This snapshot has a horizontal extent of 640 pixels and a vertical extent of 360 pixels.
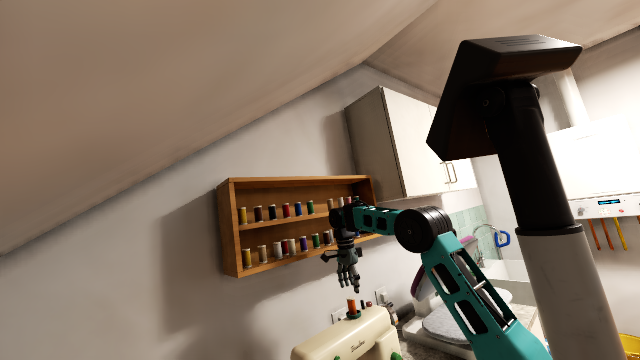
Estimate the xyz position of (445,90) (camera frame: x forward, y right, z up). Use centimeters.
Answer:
(29.2, 16.0, 11.4)

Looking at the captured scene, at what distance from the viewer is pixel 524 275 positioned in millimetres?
1940

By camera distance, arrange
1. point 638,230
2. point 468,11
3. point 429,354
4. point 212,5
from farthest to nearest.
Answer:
point 638,230 > point 468,11 > point 429,354 > point 212,5

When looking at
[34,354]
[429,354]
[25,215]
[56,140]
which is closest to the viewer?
[56,140]

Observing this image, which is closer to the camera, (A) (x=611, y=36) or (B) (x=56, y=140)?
(B) (x=56, y=140)

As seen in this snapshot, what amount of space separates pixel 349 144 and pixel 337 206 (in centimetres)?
38.9

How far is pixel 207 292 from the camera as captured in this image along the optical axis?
0.727 m

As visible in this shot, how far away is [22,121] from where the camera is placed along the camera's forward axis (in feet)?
0.678

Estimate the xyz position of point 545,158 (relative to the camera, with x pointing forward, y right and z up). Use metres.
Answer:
(0.233, 0.229, 0.022)

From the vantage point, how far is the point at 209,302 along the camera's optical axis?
2.376ft

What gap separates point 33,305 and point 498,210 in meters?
3.093

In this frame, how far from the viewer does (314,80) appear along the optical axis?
1021mm

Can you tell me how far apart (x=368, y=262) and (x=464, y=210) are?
142.6 cm

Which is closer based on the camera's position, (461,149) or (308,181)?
(461,149)

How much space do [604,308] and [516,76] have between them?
235mm

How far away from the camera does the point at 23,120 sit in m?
0.206

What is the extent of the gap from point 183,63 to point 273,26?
0.467ft

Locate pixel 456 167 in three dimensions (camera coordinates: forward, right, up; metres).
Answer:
(1.508, 0.896, 0.082)

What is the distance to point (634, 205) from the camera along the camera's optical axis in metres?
1.555

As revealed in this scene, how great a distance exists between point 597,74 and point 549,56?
8.767 ft

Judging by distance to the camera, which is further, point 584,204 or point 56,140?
point 584,204

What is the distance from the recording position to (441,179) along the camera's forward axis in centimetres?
132.6

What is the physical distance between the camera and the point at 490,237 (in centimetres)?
237.7
